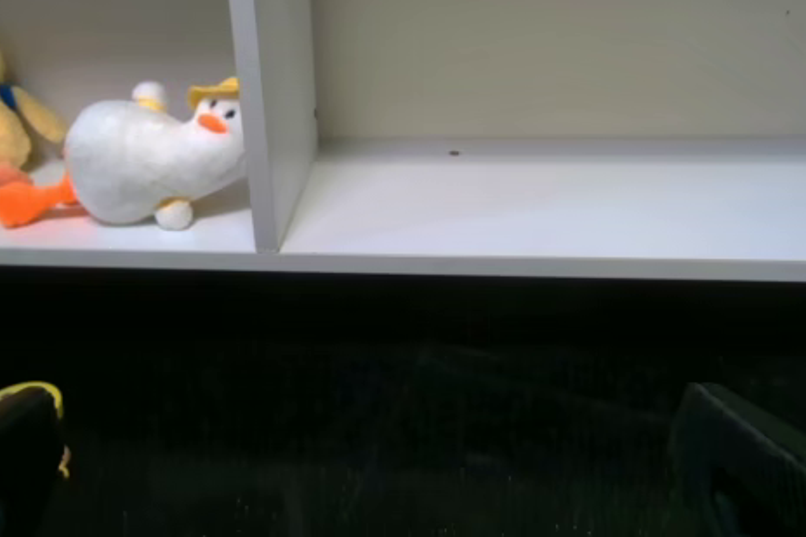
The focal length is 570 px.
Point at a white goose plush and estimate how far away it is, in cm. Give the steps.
Location: (150, 162)
Edge pixels: (113, 101), (120, 223)
Apparent size = √((120 − 113)² + (223 − 101)²) = 122 px
Actual size ≈ 7.4 cm
Depth = focal length × actual size / apparent size = 570 × 7.4 / 122 = 34.6 cm
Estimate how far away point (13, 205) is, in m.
0.366
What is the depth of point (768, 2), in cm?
42.5
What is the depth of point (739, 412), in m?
0.081
